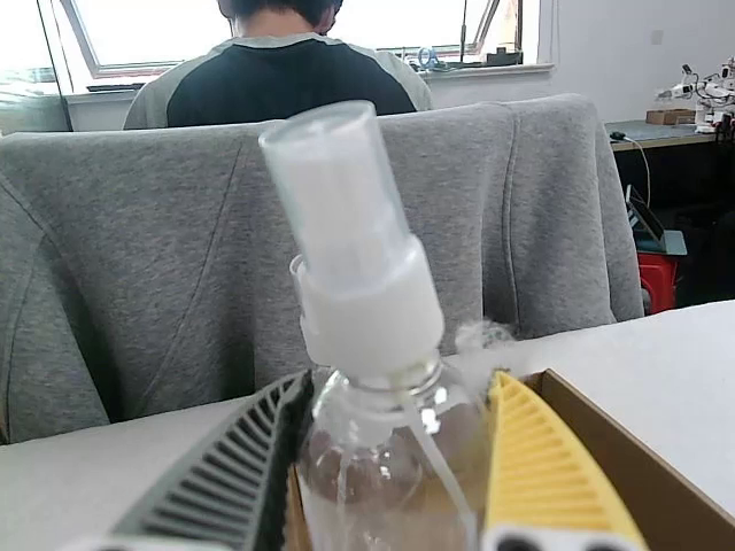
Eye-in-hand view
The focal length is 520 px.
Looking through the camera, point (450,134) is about thirty-six centimetres away.
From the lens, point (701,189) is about one hundred seventy-three centimetres away.
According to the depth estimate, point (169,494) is eight centimetres from the camera.
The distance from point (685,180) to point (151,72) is one hundred ninety-eight centimetres.
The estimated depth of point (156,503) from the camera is eight centimetres.
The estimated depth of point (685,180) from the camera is one hundred seventy-one centimetres.
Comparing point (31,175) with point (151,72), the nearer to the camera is point (31,175).
